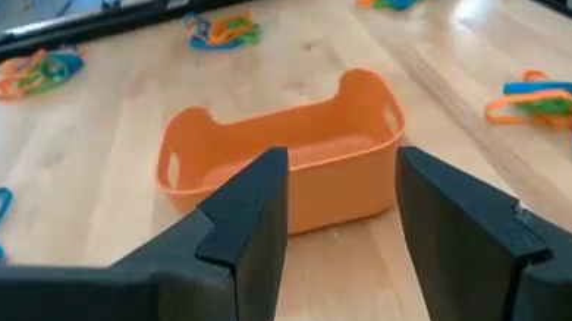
forward reach from the jaw tips to the orange basket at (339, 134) (cm): 23.7
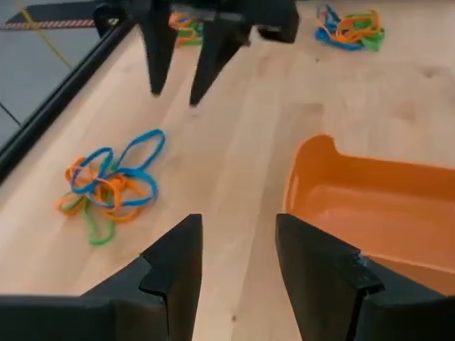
forward reach from the jaw tips to the orange basket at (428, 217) (cm): 13.6
